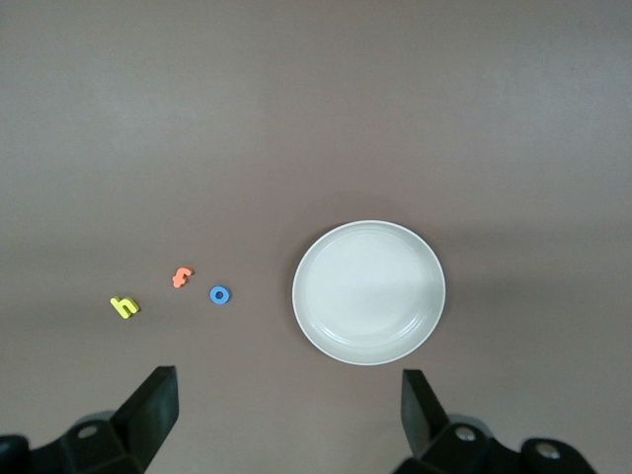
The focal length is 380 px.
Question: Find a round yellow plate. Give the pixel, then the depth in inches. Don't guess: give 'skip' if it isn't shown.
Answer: skip

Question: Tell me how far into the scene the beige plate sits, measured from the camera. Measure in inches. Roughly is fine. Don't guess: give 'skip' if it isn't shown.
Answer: Roughly 20 in from the viewpoint.

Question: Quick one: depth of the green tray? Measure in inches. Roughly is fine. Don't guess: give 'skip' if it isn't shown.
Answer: skip

